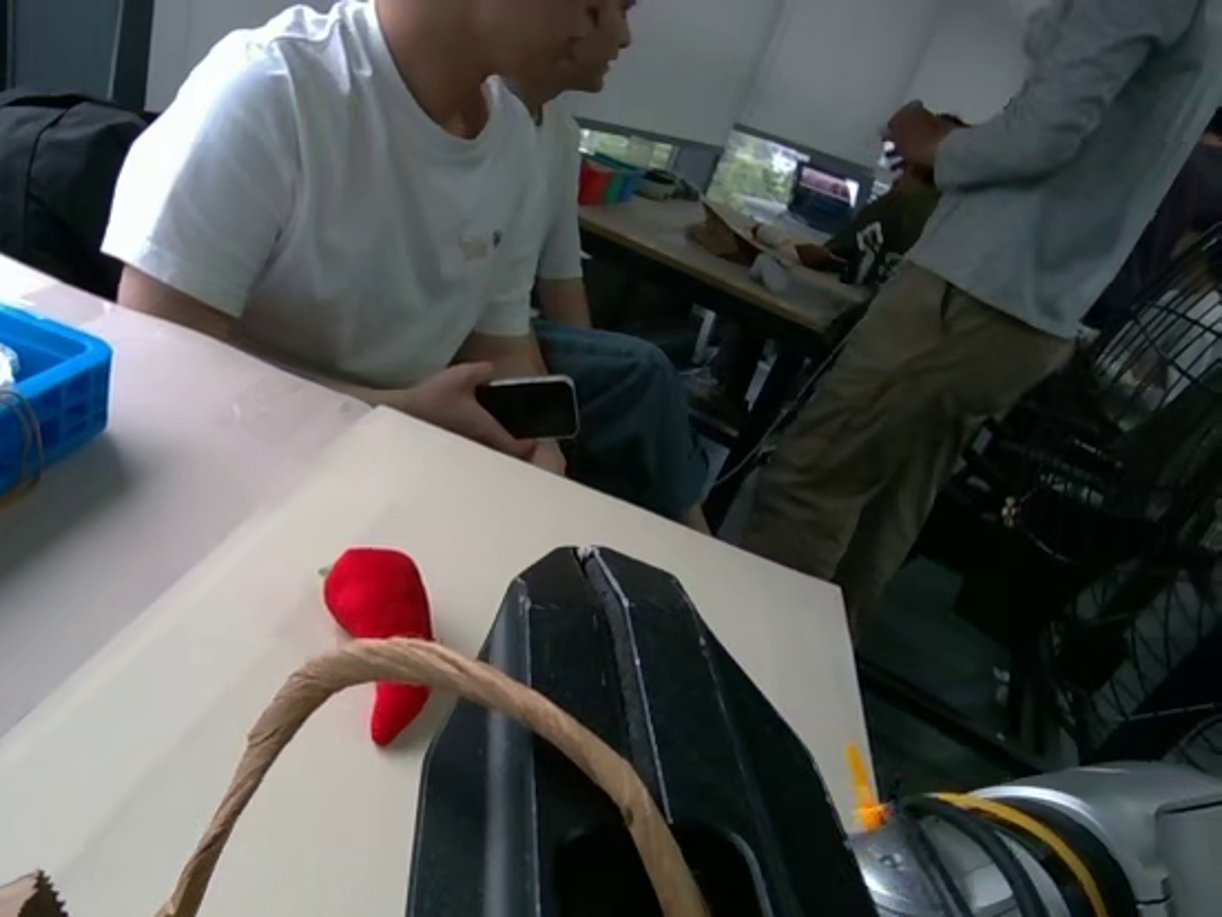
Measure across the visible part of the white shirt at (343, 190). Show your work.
Actual size ≈ 42.4 cm
Endpoints: (179, 93), (528, 299)
Apparent size = √((528 − 179)² + (299 − 93)²) = 405 px
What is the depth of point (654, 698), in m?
0.066
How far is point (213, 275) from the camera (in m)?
0.726
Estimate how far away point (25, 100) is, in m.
0.881
